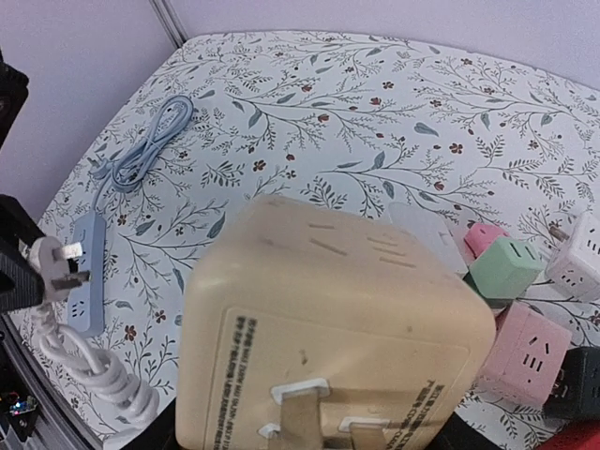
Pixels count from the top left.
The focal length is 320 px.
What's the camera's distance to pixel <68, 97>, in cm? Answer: Around 48.4 cm.
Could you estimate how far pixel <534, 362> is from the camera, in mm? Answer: Around 165 mm.
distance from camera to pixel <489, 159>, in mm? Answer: Around 316 mm.
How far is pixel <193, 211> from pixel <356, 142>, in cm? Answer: Around 21.2 cm.
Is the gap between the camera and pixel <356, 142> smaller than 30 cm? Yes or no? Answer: No.
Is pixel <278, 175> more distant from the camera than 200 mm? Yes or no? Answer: Yes.
